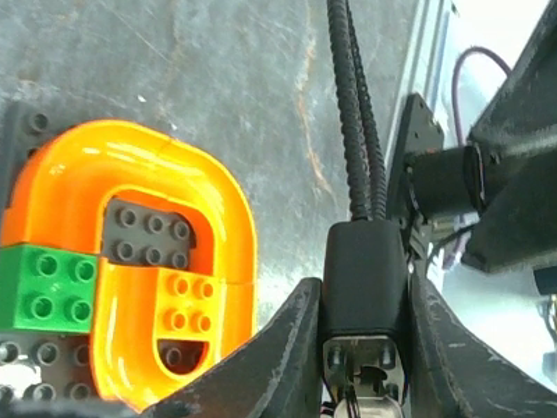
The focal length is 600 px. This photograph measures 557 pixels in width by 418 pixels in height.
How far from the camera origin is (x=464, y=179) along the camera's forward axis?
0.489m

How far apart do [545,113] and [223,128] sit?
0.251m

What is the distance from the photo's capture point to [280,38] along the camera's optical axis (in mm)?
439

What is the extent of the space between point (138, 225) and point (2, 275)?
0.071 meters

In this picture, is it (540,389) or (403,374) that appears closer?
(540,389)

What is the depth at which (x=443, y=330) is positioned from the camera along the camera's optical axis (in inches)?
3.98

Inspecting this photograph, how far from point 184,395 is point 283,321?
0.033 m

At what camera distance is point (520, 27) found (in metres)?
0.737

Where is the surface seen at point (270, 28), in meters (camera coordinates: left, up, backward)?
(0.004, 0.127, -0.431)

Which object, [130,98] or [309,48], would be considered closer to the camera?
[130,98]

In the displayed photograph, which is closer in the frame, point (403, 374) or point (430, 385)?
point (430, 385)

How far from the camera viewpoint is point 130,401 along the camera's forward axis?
0.265 meters

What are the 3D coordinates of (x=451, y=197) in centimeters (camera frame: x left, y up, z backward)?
(-14.8, 1.0, -49.8)

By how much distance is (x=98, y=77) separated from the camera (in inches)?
12.40

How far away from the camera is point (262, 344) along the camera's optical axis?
0.330ft

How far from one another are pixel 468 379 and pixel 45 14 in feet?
0.917

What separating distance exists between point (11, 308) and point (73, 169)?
0.062m

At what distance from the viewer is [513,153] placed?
14.5 cm

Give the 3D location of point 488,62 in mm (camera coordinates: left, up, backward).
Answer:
(-289, 203, -798)

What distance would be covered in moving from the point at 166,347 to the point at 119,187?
0.255 feet

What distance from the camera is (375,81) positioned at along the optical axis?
0.537 m

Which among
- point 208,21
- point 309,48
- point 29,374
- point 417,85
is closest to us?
point 29,374

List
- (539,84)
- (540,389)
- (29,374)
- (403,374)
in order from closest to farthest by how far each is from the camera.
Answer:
(540,389) → (403,374) → (539,84) → (29,374)
